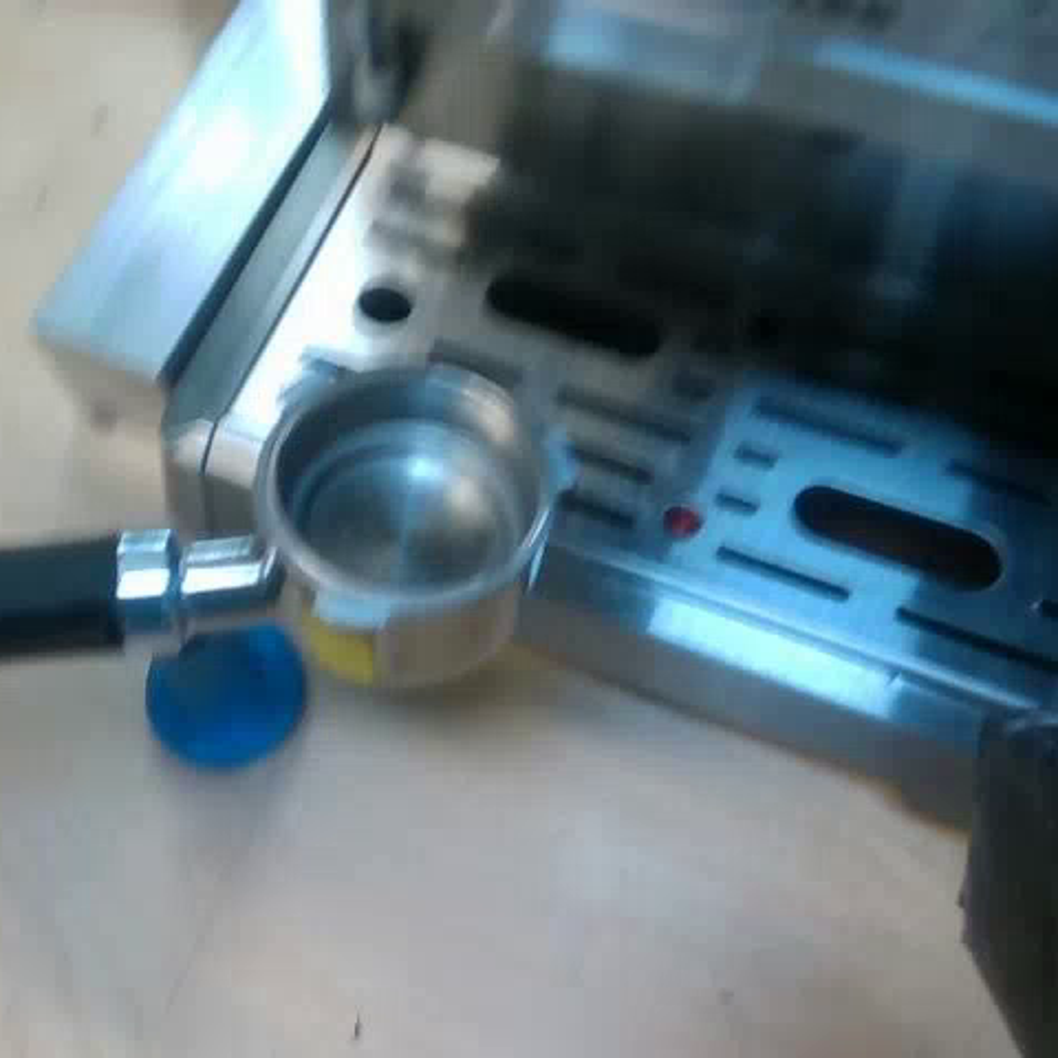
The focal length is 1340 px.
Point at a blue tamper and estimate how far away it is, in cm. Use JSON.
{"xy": [225, 695], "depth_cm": 40.1}
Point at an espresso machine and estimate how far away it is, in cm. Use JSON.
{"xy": [770, 265], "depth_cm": 41.0}
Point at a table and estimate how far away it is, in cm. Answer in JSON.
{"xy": [596, 880], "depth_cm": 39.6}
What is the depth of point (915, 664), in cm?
35.4
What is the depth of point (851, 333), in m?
0.398
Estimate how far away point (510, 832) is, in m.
0.404
